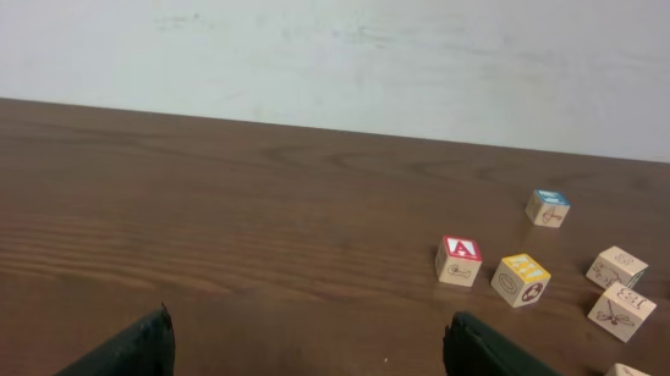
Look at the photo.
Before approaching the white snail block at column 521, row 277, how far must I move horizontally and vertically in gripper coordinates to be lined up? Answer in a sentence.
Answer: It's 172 millimetres to the right and 133 millimetres down.
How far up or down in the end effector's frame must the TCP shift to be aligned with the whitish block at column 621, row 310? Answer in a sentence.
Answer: The TCP, moving up or down in the end effector's frame to center on the whitish block at column 621, row 310, needs to go 148 millimetres down.
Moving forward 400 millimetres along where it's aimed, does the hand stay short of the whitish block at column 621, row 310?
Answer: No
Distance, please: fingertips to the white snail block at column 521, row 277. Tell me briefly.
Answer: Approximately 288 millimetres.
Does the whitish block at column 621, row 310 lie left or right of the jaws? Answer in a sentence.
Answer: It's right for the whitish block at column 621, row 310.
